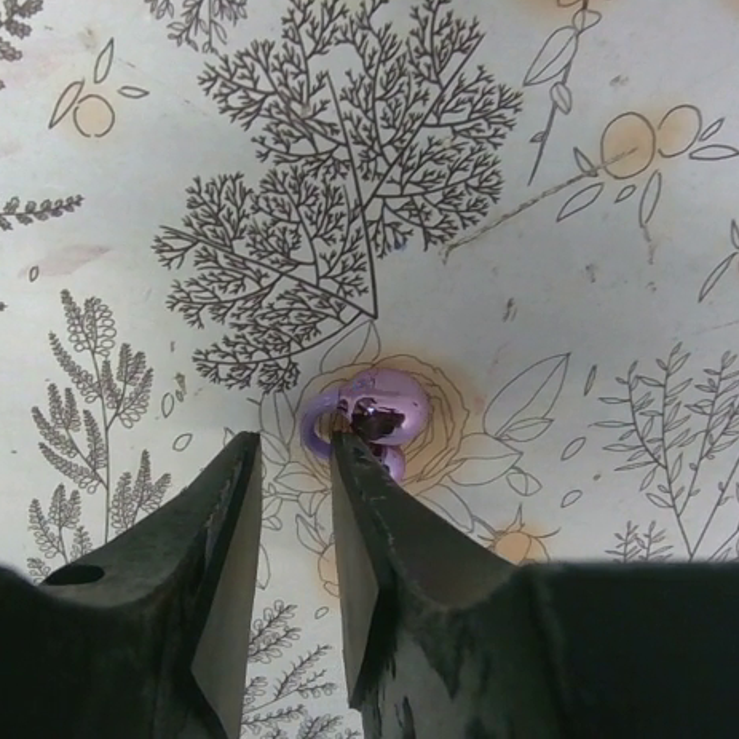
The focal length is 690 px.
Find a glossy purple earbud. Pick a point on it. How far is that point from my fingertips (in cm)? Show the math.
Where the fingertips would meet: pixel (294, 449), depth ~ 14.9 cm
Glossy purple earbud: pixel (379, 399), depth ~ 15.5 cm
Forward = object depth - fingertip depth = 15.5 - 14.9 = 0.6 cm
Right of the fingertips ~ 1.9 cm
Down from the fingertips ~ -1.0 cm
Straight-line distance = sqrt(forward**2 + right**2 + down**2) = sqrt(0.6**2 + 1.9**2 + (-1.0)**2) = 2.2 cm
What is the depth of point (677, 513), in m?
0.18
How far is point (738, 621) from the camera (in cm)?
3.2
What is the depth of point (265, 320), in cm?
14.6
